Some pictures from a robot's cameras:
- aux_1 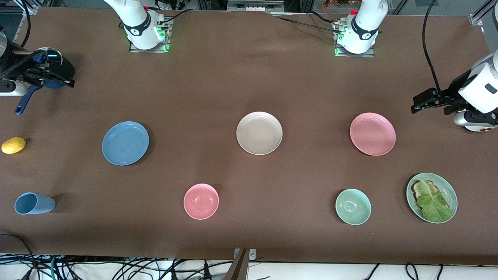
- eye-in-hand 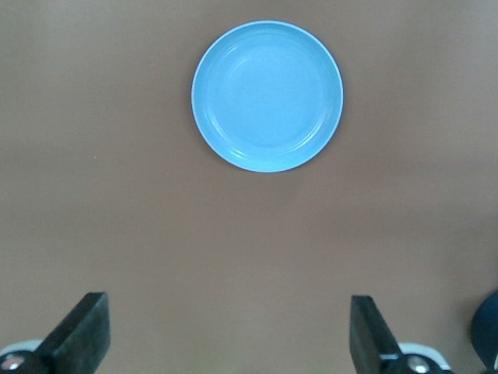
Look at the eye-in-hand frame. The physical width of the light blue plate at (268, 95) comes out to 20 cm.
